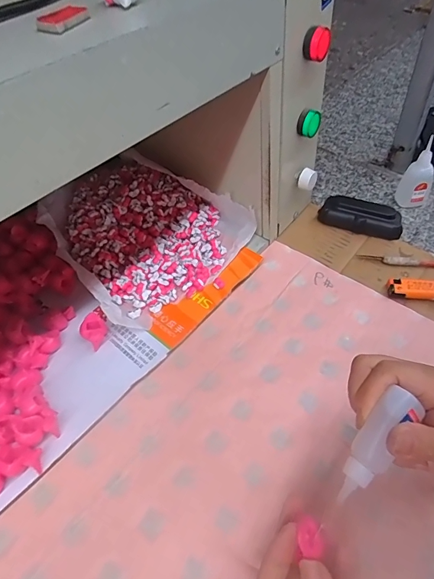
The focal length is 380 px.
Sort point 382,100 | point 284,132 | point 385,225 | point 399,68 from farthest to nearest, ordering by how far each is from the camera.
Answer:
point 399,68
point 382,100
point 385,225
point 284,132

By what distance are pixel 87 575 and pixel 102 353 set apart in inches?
7.02

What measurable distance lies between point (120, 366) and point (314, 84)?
344 mm

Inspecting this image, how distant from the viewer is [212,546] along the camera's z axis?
29.4 centimetres

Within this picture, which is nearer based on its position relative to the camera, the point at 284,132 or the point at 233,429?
the point at 233,429

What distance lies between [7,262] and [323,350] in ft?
1.182

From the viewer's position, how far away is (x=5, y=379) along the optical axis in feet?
1.212

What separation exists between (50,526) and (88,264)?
0.257 metres

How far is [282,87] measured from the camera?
342 millimetres

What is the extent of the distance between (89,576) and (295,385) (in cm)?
22.0

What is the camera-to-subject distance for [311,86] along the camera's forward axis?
0.372m

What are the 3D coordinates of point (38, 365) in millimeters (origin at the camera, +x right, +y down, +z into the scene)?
(-170, 72, 378)

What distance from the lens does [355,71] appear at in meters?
0.783

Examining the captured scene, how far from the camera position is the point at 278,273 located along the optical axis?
454 mm

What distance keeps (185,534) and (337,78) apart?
0.835 m

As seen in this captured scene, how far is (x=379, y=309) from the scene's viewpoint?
1.346ft

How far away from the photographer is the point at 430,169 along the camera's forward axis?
0.474 m

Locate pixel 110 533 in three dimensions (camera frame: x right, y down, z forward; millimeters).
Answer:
(-82, 189, 307)

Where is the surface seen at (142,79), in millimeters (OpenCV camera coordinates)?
(-45, -129, 231)

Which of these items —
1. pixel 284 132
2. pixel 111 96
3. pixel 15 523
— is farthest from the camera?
pixel 284 132

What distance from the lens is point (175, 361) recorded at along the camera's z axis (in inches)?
15.36

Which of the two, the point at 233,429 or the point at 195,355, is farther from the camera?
the point at 195,355

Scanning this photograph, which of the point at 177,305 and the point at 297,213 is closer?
the point at 177,305
